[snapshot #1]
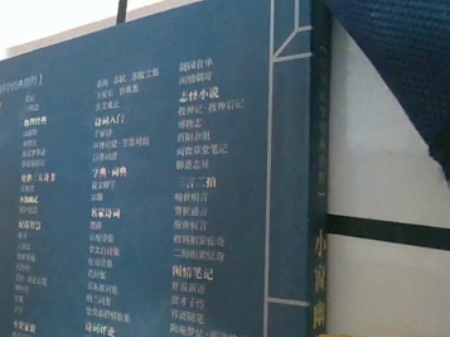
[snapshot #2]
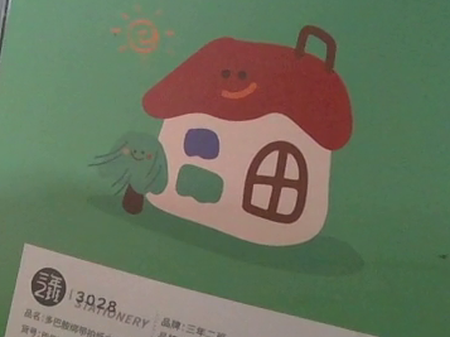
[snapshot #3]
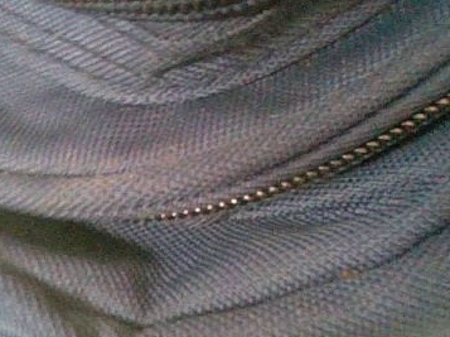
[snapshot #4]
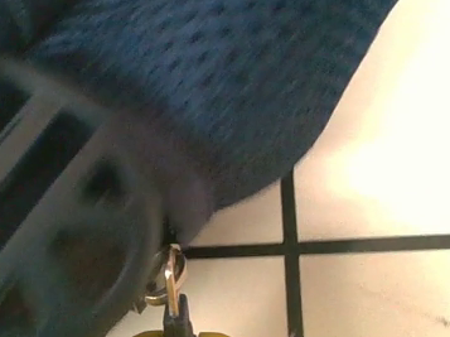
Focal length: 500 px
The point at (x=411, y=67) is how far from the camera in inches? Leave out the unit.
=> 6.0
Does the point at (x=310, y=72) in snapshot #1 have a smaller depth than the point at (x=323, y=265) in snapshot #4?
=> Yep
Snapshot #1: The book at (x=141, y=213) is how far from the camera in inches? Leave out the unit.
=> 4.7
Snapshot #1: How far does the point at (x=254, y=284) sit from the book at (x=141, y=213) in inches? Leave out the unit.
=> 1.3
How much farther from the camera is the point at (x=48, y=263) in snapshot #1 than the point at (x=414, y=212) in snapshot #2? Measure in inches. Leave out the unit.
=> 1.8
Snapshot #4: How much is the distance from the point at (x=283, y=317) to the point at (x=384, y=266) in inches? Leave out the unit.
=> 1.1
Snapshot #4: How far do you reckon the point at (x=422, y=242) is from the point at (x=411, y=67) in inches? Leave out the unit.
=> 2.1
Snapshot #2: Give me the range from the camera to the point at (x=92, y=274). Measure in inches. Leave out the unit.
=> 3.5
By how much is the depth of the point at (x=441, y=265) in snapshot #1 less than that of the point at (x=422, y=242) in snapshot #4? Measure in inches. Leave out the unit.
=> 1.5
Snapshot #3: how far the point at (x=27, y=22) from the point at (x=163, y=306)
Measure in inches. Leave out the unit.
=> 2.1
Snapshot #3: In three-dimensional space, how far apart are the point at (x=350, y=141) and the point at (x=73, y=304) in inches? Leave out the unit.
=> 2.0
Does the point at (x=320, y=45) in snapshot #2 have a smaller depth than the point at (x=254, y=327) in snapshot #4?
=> Yep
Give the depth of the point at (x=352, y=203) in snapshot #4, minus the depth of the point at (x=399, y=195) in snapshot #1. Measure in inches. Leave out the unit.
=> 1.6
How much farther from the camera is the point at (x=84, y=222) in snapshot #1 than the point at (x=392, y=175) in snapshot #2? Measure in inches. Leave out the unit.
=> 1.6
